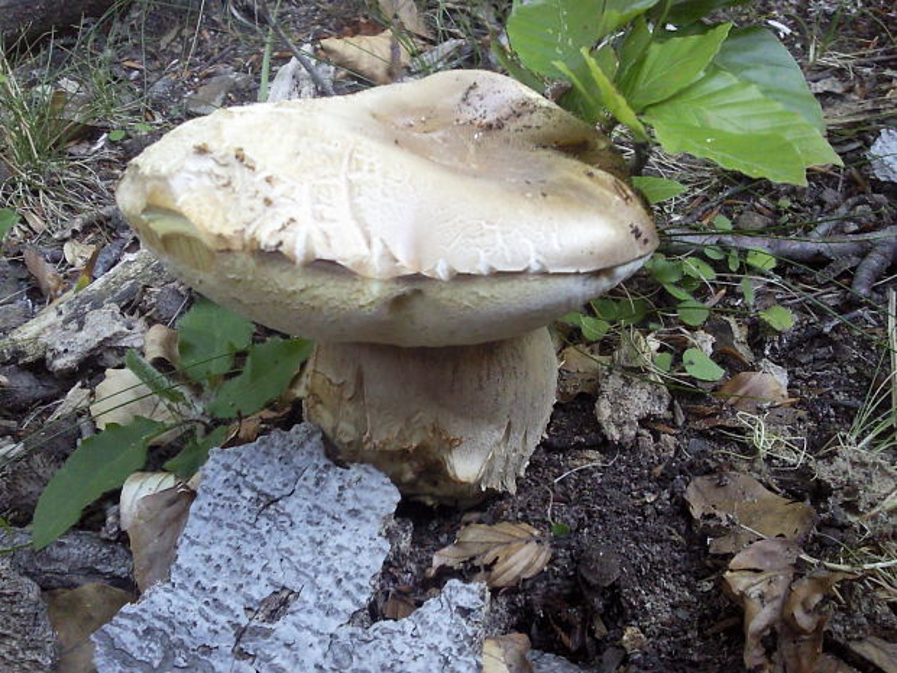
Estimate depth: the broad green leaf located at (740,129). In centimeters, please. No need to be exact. About 37 cm.
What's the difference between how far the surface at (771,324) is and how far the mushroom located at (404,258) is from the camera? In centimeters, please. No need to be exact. Around 18 cm deeper.
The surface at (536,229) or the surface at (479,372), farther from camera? The surface at (479,372) is farther.
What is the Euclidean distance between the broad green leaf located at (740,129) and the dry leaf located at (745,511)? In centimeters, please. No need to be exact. About 15 cm apart.
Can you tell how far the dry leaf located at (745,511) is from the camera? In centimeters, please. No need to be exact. 43 cm from the camera.
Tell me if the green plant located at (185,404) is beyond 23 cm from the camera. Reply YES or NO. YES
